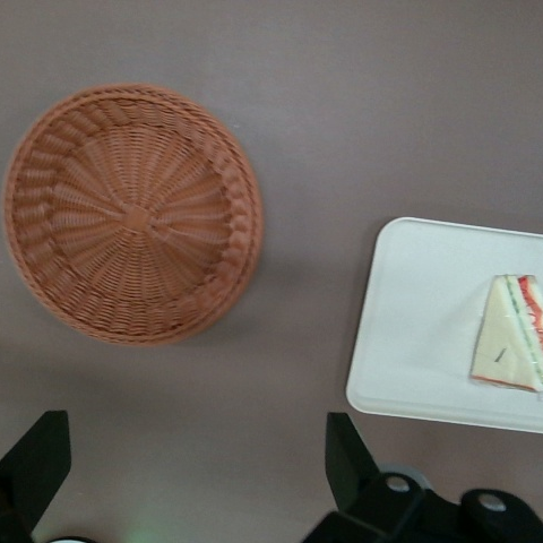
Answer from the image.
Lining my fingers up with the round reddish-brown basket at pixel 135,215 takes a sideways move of 104 millimetres left.
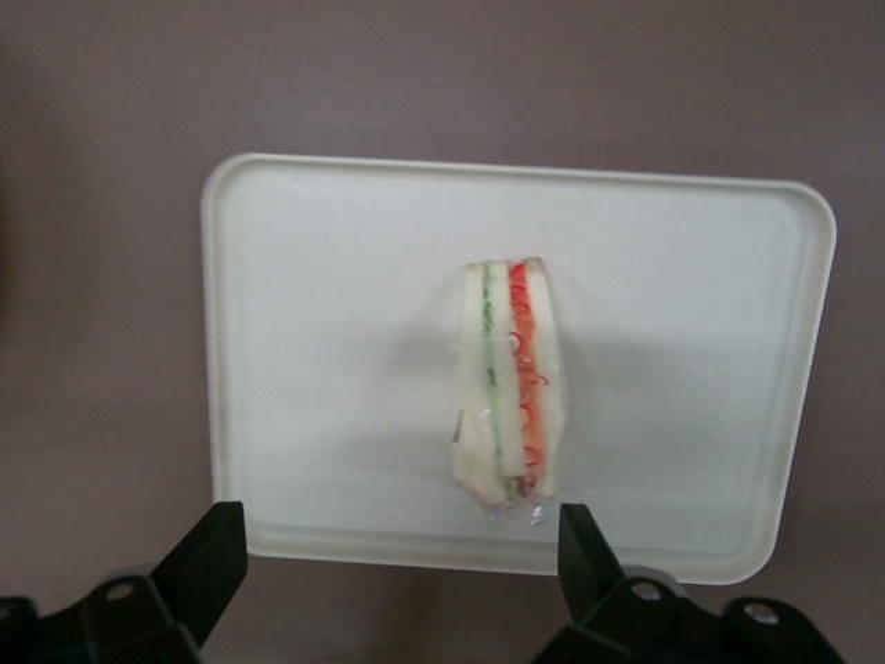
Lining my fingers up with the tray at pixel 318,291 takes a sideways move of 67 millimetres left.
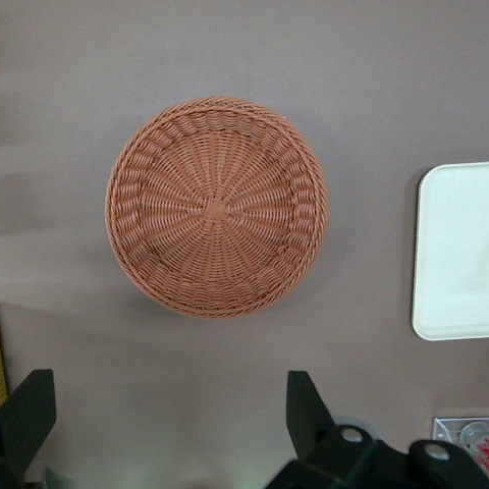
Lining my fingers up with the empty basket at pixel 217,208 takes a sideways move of 34 millimetres right.
